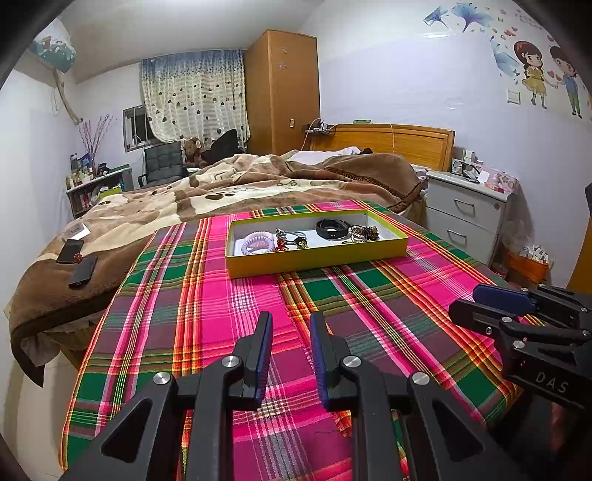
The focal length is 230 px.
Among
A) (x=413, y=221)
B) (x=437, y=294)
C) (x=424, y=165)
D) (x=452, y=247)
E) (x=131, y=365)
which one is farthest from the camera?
(x=424, y=165)

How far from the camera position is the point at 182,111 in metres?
2.001

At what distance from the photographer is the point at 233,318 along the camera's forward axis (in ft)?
0.777

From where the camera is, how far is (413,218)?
0.933 metres

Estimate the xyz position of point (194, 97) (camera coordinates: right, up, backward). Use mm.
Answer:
(-1164, 1887, -1983)

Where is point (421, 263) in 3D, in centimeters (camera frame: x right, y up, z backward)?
(20.4, -0.7, -32.2)

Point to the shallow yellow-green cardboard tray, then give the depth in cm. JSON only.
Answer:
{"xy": [318, 257], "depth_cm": 31.1}

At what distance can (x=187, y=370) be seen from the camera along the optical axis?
172 mm

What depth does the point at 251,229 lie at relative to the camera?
0.425 meters

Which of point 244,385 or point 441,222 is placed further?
point 441,222

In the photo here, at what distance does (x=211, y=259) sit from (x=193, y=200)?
0.651 meters

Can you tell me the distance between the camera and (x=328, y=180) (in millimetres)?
1121

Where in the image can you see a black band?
(332, 228)

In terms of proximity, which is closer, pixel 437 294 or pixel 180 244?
pixel 437 294

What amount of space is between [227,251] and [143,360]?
0.182 m

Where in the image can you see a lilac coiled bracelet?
[256, 242]

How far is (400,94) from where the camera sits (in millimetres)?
1191

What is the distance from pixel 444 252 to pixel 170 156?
2.652 meters

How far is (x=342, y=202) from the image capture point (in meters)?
0.617

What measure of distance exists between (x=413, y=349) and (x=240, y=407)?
183 mm
